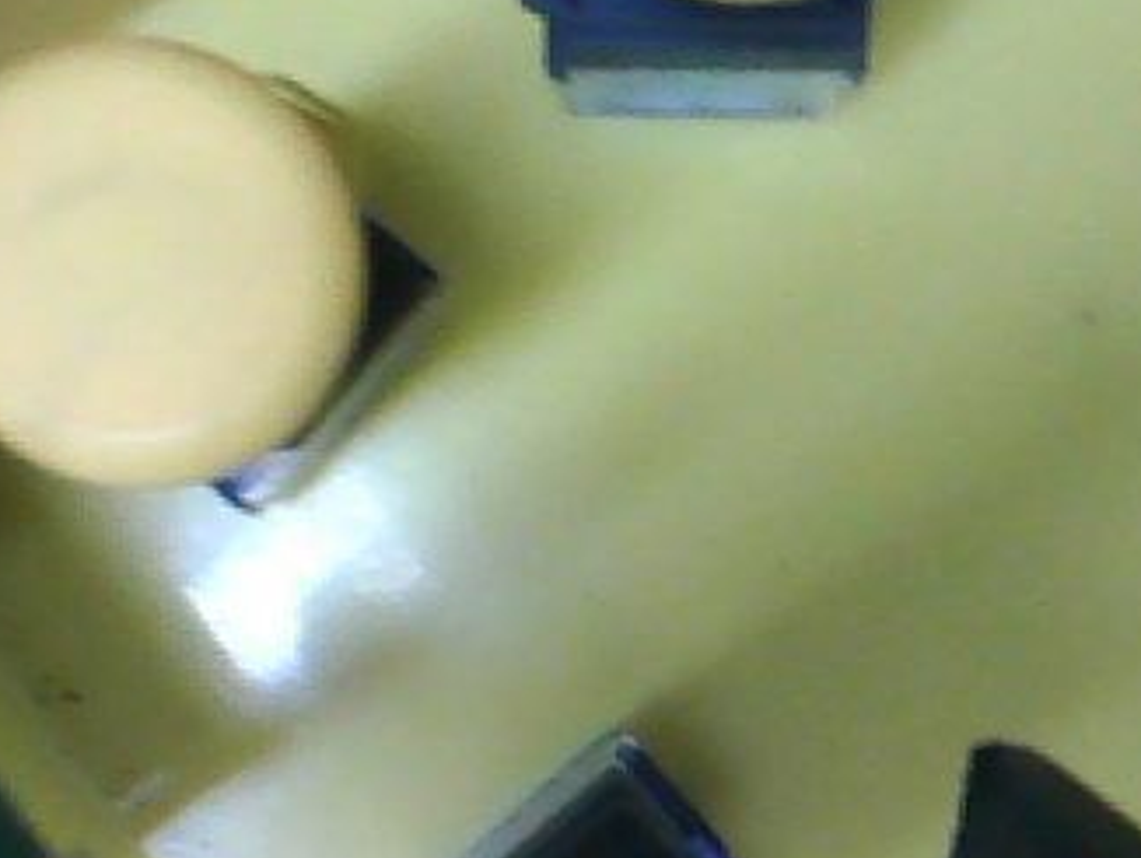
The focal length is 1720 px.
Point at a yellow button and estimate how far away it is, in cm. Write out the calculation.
Pixel: (134, 246)
Edge pixels: (134, 40), (134, 485)
Size in pixels = 485 - 40 = 445 px
Physical size ~ 3.7 cm
Depth = focal length * physical size / size in pixels = 1720 * 3.7 / 445 = 14.3 cm
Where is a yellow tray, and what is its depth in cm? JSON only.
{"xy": [1100, 397], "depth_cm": 21.4}
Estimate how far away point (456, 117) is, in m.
0.220
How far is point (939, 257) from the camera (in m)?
0.216
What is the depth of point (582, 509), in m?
0.218
